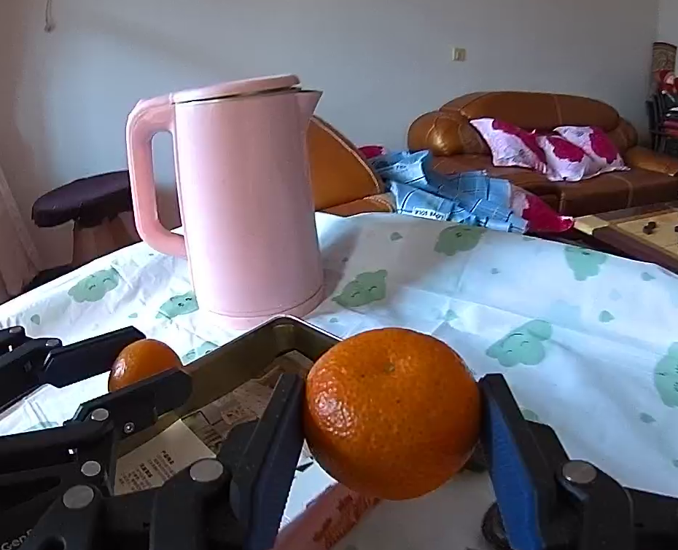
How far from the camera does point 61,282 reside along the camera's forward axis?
0.472 m

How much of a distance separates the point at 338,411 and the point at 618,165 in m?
3.246

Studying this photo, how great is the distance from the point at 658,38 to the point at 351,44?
336.1 centimetres

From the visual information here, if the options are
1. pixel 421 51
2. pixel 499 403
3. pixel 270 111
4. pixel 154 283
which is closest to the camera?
pixel 499 403

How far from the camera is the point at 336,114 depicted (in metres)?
2.551

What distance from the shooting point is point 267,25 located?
221.5 centimetres

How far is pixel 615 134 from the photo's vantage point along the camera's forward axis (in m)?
2.897

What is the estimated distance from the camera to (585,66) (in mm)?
3001

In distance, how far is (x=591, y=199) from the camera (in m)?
2.173

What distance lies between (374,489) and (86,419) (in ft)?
0.365

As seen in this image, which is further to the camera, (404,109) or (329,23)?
(404,109)

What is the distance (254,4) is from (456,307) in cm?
238.7

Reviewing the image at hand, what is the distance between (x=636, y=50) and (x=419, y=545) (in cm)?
456.8

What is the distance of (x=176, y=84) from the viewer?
2.169 m

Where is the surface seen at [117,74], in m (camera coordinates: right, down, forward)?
(-1.224, -1.058, 2.025)

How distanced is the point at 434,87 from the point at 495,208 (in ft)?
5.144

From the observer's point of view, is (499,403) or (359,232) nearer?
(499,403)

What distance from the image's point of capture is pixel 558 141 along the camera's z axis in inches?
96.65

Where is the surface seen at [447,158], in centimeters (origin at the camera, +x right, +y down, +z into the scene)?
(59.2, -64.8, 237.1)

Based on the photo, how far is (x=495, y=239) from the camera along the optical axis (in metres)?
0.442

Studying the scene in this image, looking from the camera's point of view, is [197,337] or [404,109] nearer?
[197,337]

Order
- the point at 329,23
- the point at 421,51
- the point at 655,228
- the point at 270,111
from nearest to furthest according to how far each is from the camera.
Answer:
the point at 270,111 → the point at 655,228 → the point at 329,23 → the point at 421,51

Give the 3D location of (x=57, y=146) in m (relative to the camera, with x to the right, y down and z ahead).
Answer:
(-1.568, -0.688, 2.033)
